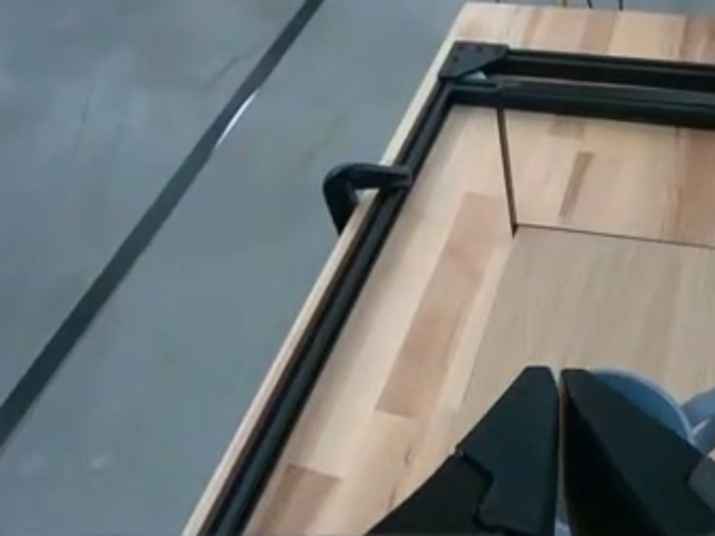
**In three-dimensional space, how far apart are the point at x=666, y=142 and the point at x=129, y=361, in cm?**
roughly 144 cm

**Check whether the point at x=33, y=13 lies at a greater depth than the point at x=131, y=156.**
Yes.

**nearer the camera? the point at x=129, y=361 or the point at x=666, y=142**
The point at x=666, y=142 is closest.

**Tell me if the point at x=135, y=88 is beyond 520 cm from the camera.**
No.

